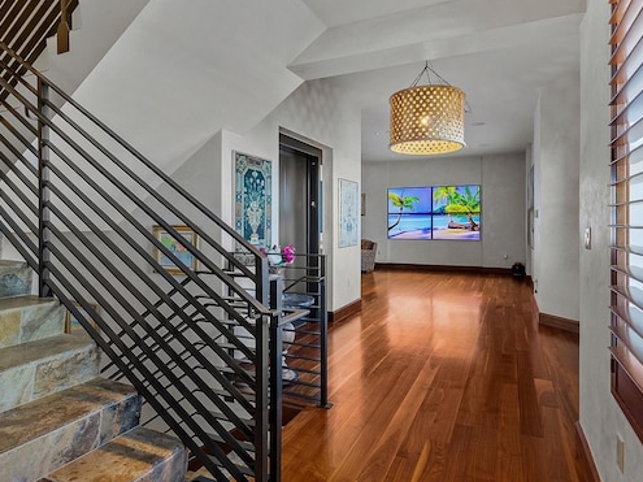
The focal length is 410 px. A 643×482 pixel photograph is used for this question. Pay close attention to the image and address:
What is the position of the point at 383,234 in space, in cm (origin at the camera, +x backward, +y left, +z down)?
(-1118, -171, -18)

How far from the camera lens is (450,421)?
2573 millimetres

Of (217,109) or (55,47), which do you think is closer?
(55,47)

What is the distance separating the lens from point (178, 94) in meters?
2.80

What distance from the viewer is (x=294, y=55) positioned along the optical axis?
10.4 ft

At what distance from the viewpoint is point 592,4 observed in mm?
2070

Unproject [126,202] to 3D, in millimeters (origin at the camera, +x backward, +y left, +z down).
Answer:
(-3484, 1633, -328)

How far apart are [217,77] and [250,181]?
1.08 meters

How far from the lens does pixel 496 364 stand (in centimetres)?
359

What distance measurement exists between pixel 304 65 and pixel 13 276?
2.36 m

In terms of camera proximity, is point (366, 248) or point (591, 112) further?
point (366, 248)

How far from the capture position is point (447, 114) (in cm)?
349

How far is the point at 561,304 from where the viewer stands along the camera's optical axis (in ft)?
15.9

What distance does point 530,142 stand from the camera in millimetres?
8336

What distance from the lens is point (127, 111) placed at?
2674mm

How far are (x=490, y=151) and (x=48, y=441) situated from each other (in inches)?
383

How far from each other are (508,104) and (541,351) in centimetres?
362

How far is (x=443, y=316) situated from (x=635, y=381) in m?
4.31

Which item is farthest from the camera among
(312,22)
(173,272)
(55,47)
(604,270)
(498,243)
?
(498,243)

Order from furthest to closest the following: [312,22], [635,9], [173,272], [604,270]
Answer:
[173,272], [312,22], [604,270], [635,9]

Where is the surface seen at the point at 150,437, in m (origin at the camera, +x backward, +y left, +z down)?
(-1.62, 0.67, 0.76)

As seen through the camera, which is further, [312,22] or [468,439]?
[312,22]

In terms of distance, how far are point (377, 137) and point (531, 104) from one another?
9.34 feet
